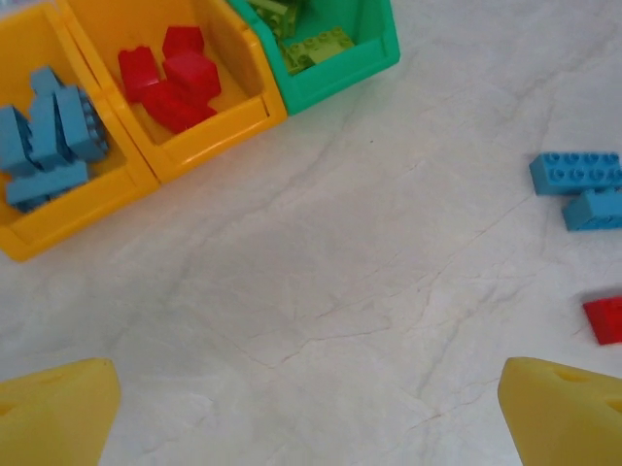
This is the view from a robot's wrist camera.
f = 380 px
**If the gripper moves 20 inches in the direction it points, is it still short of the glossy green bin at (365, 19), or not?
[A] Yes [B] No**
[B] No

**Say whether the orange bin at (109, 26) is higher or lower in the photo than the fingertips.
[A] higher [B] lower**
[A] higher

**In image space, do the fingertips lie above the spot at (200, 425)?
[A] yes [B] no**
[A] yes

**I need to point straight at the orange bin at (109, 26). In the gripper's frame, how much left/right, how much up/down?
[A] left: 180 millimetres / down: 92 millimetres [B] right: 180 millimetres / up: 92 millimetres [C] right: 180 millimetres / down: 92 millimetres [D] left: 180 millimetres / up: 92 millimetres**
[D] left: 180 millimetres / up: 92 millimetres

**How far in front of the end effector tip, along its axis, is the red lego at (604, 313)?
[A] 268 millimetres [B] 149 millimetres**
[B] 149 millimetres

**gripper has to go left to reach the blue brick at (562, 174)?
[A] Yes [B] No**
[B] No

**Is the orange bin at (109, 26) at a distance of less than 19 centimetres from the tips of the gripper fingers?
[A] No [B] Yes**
[A] No

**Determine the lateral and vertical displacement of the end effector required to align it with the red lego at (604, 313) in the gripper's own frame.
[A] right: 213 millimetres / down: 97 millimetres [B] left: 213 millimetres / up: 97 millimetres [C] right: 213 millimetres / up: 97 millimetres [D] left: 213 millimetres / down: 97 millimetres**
[A] right: 213 millimetres / down: 97 millimetres

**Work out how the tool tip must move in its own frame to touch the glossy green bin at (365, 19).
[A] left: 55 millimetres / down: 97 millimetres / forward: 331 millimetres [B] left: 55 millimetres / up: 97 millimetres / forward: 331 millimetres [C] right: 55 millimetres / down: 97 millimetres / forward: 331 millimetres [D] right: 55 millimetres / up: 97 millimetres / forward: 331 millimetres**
[D] right: 55 millimetres / up: 97 millimetres / forward: 331 millimetres

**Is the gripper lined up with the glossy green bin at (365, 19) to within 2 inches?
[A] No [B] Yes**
[A] No

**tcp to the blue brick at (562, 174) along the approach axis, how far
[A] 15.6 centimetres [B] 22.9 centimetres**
[B] 22.9 centimetres

